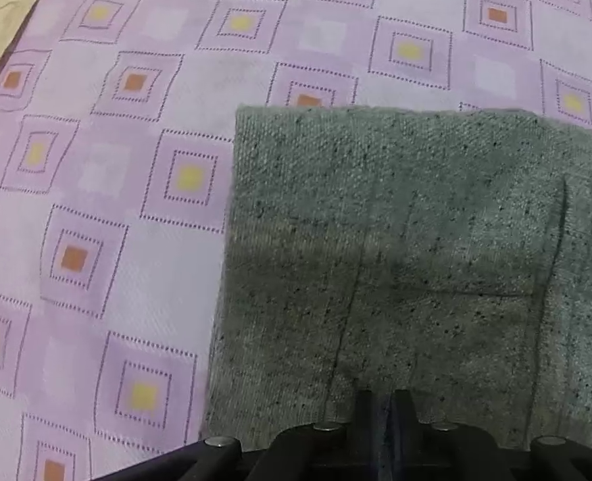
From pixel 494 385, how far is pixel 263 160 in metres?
0.105

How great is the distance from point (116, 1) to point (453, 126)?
0.183m

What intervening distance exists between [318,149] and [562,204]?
0.280ft

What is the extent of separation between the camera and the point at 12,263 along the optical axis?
0.179 metres

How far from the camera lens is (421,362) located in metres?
0.146

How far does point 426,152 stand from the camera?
158 millimetres

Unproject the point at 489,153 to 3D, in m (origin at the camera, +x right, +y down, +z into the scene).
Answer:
(0.065, -0.031, 0.157)

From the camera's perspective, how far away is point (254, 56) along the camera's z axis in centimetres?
20.0

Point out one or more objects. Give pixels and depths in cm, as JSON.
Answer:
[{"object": "pants", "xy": [437, 269], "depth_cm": 15.2}, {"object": "bed", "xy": [108, 189], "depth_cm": 18.7}]

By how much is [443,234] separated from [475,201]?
16 mm

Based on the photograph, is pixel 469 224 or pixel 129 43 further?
pixel 129 43

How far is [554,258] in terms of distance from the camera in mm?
147

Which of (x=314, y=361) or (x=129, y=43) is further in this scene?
(x=129, y=43)

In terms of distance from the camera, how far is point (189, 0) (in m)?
0.219

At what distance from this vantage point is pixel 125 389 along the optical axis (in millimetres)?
162

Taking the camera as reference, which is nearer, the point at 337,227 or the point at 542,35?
the point at 337,227

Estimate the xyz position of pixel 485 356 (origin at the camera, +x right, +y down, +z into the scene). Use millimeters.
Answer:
(60, 37, 145)

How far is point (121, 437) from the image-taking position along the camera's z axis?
157 mm
